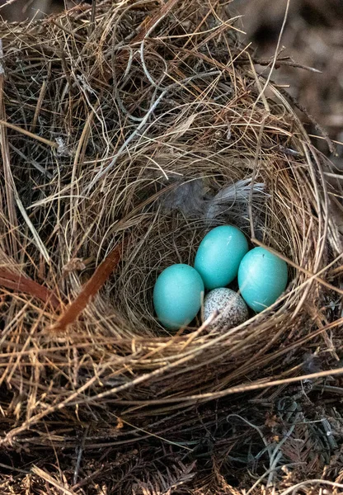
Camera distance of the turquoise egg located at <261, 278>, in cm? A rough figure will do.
27
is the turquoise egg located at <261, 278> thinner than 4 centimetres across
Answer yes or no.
yes
